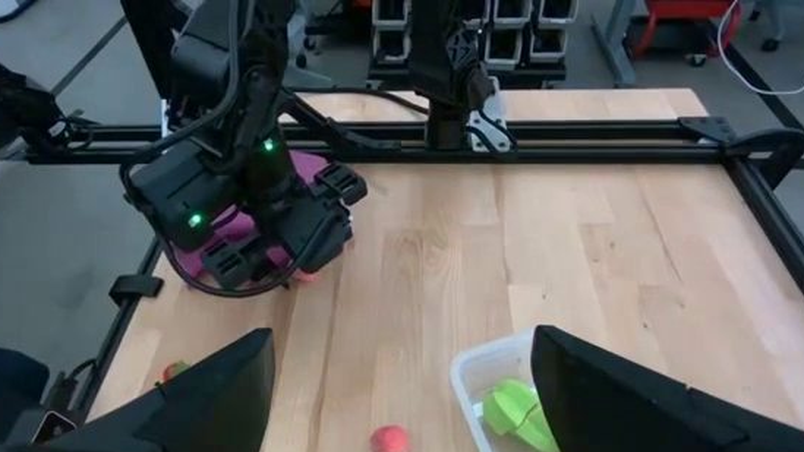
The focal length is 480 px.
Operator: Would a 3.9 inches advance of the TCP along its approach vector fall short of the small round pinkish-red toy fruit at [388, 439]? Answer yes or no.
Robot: yes
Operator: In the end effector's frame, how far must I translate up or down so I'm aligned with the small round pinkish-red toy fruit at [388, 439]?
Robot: 8.9 inches down
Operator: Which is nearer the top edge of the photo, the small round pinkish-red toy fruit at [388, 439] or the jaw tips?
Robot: the jaw tips
